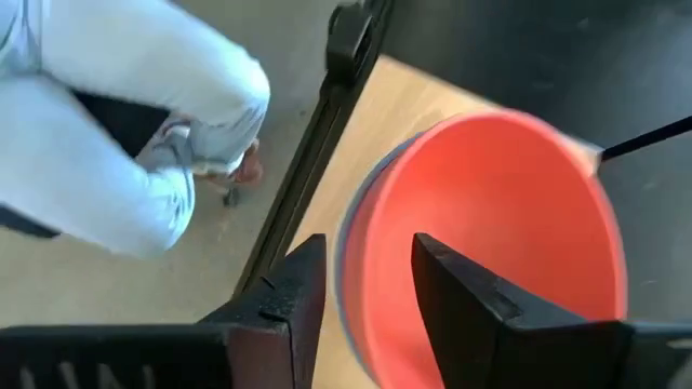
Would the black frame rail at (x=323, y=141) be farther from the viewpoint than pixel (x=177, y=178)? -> no
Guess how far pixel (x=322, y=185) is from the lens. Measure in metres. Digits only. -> 0.265
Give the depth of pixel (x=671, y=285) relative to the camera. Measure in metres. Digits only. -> 0.300
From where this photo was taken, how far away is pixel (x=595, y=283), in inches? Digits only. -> 7.2
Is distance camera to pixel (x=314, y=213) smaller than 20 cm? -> no
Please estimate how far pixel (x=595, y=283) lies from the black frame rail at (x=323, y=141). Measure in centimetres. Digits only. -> 22.0
